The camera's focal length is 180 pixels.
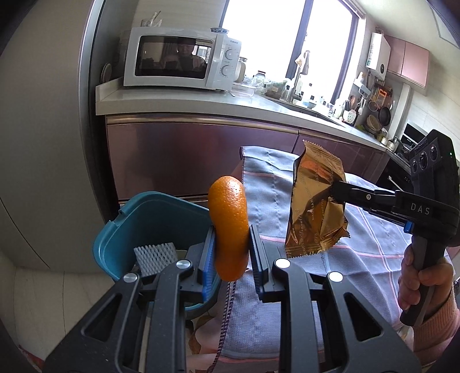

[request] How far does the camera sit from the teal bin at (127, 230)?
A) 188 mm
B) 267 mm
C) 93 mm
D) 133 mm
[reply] B
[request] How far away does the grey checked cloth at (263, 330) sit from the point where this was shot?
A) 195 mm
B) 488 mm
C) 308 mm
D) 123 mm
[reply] D
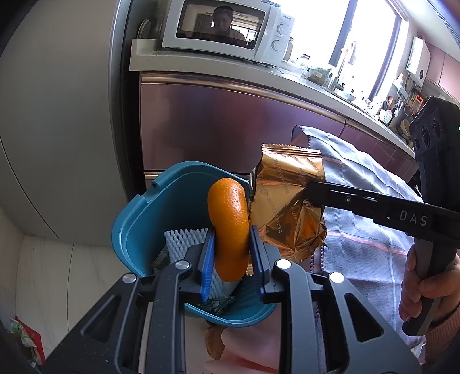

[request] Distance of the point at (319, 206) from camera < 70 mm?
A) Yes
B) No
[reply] B
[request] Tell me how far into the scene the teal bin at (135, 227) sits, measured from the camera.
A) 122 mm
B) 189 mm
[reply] B
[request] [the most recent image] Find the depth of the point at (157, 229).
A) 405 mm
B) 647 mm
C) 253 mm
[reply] C
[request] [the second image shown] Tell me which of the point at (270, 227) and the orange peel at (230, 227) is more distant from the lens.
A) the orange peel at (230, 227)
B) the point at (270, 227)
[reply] B
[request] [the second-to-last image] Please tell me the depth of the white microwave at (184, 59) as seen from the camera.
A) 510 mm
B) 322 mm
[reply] A
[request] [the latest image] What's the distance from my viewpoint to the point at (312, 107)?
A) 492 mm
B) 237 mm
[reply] A
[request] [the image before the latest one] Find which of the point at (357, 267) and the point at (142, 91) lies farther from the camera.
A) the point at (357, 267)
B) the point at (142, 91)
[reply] B
